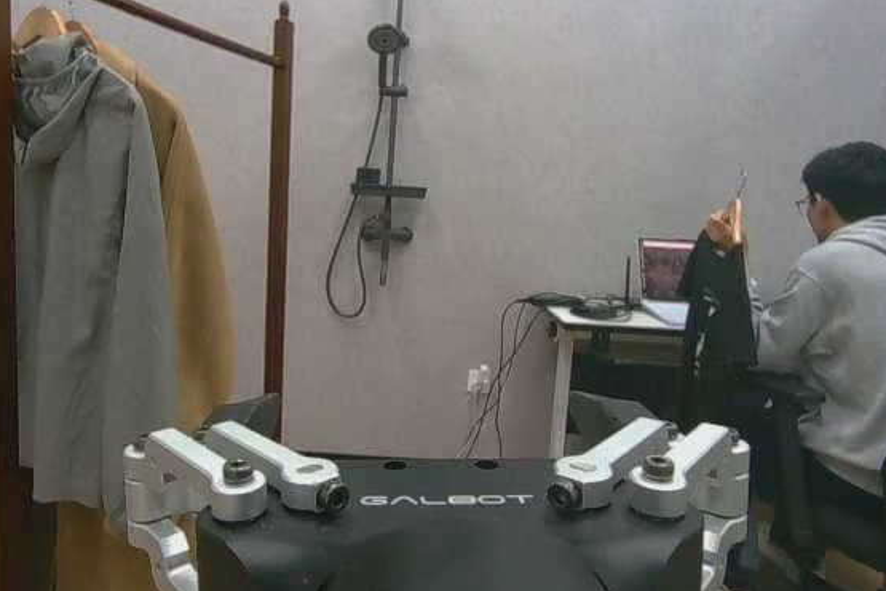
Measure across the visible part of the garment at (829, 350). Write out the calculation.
True size ≈ 50.8 cm
Edges: (829, 237), (829, 468)
Size in pixels = 468 - 237 = 231 px
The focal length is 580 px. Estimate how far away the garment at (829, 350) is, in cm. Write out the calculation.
Distance = focal length * true size / size in pixels = 580 * 50.8 / 231 = 127.5 cm
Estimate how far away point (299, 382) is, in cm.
222.2
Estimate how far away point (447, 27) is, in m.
2.073
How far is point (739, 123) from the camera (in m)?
2.093
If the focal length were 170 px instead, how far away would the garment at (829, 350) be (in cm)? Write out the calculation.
Distance = focal length * true size / size in pixels = 170 * 50.8 / 231 = 37.4 cm
